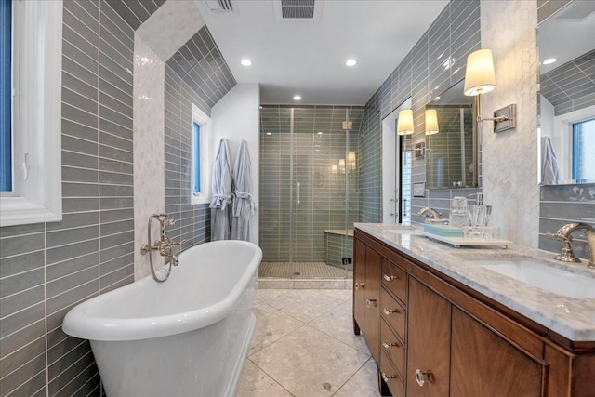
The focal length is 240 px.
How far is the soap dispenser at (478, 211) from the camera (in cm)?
130.9
